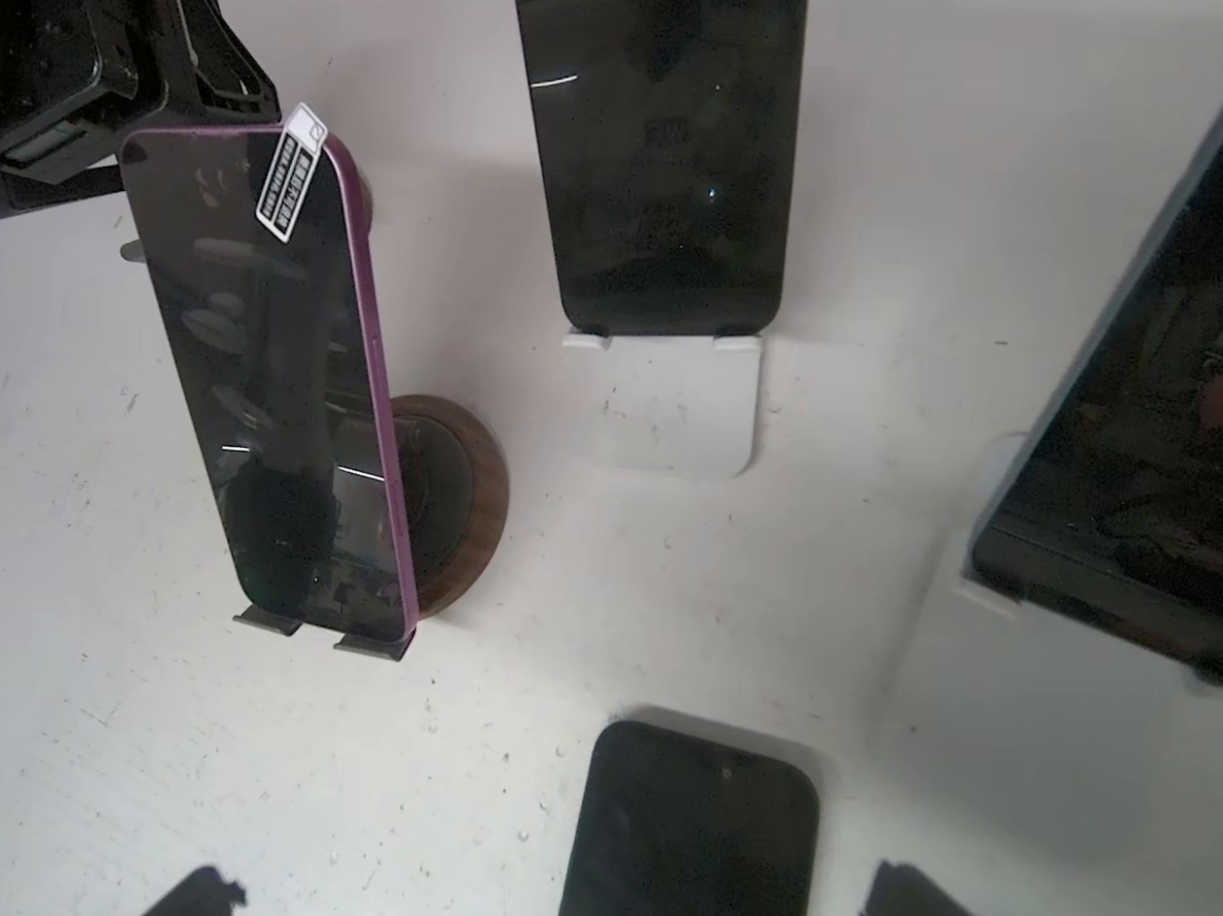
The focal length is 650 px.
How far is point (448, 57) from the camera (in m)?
0.353
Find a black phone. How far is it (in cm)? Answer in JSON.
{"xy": [659, 45], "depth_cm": 16.5}
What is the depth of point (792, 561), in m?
0.230
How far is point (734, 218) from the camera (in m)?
0.188
